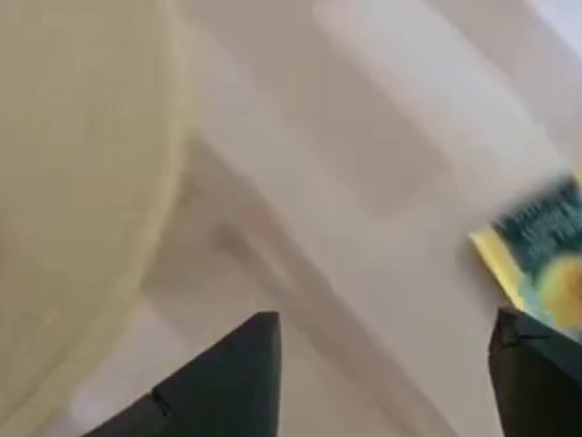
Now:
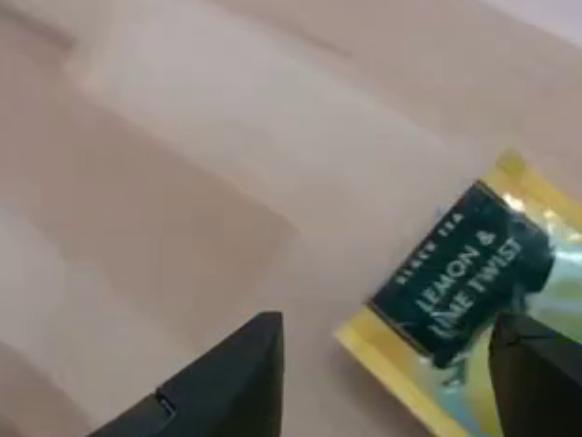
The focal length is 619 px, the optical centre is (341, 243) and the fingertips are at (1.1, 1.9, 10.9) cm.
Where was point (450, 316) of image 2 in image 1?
[541, 247]
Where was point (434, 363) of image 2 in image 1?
[523, 272]
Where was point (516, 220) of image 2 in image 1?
out of view
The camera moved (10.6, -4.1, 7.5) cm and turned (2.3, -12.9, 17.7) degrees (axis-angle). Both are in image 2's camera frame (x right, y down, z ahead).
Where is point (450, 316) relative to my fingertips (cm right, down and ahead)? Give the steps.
In image 1: (541, 247)
Lens distortion: small
Without the rotation = (541, 247) rotated by (-2.3, 12.9, -17.7) degrees = (702, 183)
Disparity in x = 702 - 450 = 252 px
Pixels from centre = 702 - 341 = 361 px
Depth = (focal length × move right - pixels from centre × move ahead) / disparity = (619 × 10.6 - 361 × 7.5) / 252 = (6561.4 - 2707.5) / 252 = 3853.9 / 252 = 15.3 cm
Right of the camera = (x - centre x) × depth / focal length = (450 - 341) × 15.3 / 619 = 2.7 cm
Down from the camera = (y - centre y) × depth / focal length = (316 - 243) × 15.3 / 619 = 1.8 cm
From the fingertips = (right, down, depth) - fingertips = (2.7, 1.8, 15.3) - (1.1, 1.9, 10.9) = (1.6, -0.1, 4.4) cm
If I closed now, would that point be between the fingertips? no
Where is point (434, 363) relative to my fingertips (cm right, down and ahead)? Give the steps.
In image 1: (523, 272)
Lens distortion: small
Without the rotation = (523, 272) rotated by (-2.3, 12.9, -17.7) degrees = (690, 215)
Disparity in x = 690 - 434 = 256 px
Pixels from centre = 690 - 341 = 349 px
Depth = (focal length × move right - pixels from centre × move ahead) / disparity = (619 × 10.6 - 349 × 7.5) / 256 = (6561.4 - 2617.5) / 256 = 3943.9 / 256 = 15.4 cm
Right of the camera = (x - centre x) × depth / focal length = (434 - 341) × 15.4 / 619 = 2.3 cm
Down from the camera = (y - centre y) × depth / focal length = (363 - 243) × 15.4 / 619 = 3.0 cm
From the fingertips = (right, down, depth) - fingertips = (2.3, 3.0, 15.4) - (1.1, 1.9, 10.9) = (1.2, 1.1, 4.5) cm
If I closed now, would that point be between the fingertips? no
